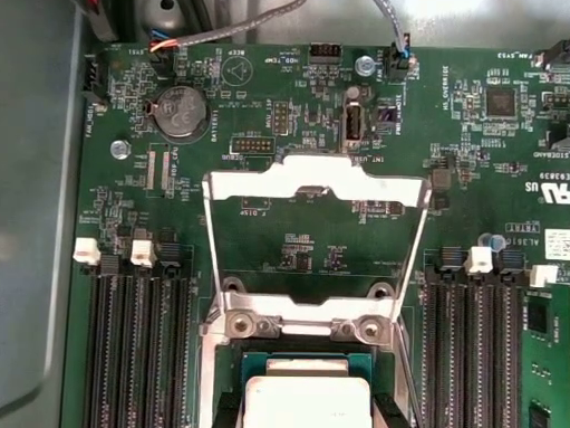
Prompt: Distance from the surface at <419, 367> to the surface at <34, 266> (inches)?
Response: 5.5 inches

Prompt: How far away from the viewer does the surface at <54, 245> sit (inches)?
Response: 6.3 inches

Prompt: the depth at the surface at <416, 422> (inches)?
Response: 6.2 inches

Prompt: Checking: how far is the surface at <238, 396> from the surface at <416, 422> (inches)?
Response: 2.6 inches

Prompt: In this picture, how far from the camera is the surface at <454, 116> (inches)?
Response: 6.7 inches

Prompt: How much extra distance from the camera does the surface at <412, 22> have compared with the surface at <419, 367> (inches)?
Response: 1.2 inches

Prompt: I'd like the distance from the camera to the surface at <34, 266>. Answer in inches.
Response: 5.9 inches

